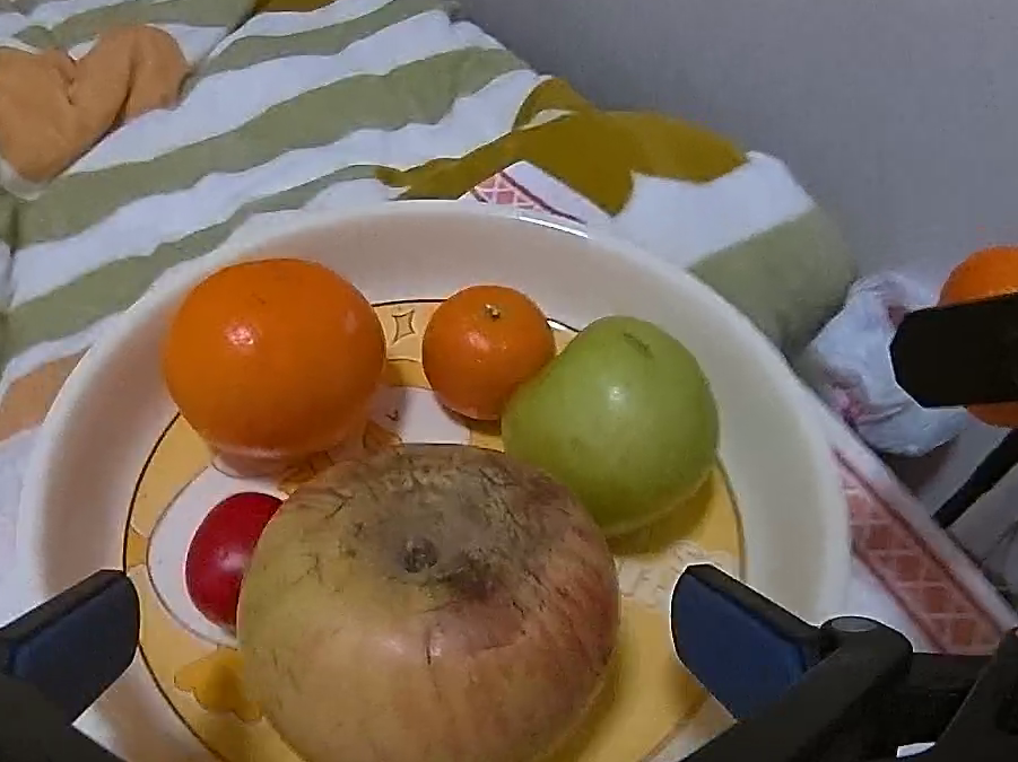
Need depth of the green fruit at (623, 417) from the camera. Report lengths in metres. 0.187 metres
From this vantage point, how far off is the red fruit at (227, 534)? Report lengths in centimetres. 18.8 centimetres
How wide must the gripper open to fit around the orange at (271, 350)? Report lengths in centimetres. 5.8 centimetres
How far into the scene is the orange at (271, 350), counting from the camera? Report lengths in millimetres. 209 millimetres
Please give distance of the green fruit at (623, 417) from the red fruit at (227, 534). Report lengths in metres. 0.094 metres
